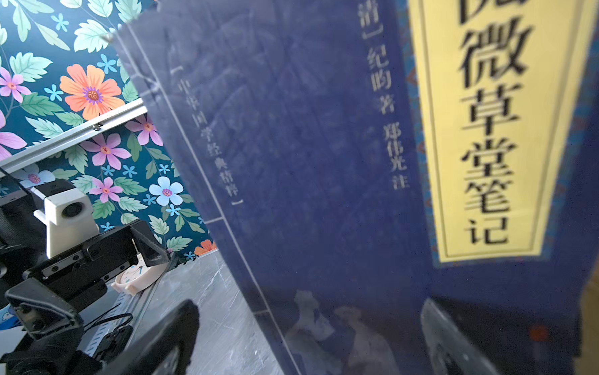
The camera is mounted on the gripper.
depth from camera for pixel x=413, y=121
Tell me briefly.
The camera is separated from pixel x=413, y=121 by 0.060 m.
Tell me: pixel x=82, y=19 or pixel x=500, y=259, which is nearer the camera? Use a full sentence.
For pixel x=82, y=19 versus pixel x=500, y=259, closer to the camera is pixel x=500, y=259.
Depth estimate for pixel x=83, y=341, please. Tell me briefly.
From the lens, pixel x=83, y=341 is about 0.555 m away.
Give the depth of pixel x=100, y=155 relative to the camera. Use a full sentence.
As far as I can tell, pixel x=100, y=155 is 0.584 m from the camera.
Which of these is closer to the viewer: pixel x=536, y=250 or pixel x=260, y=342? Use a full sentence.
Pixel x=536, y=250 and pixel x=260, y=342 differ in depth, and the closer of them is pixel x=536, y=250.
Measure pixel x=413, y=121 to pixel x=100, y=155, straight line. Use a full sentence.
A straight line from pixel x=413, y=121 to pixel x=100, y=155 would be 0.747 m long.
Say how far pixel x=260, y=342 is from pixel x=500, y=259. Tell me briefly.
distance from pixel x=260, y=342 to pixel x=500, y=259 is roughly 0.423 m
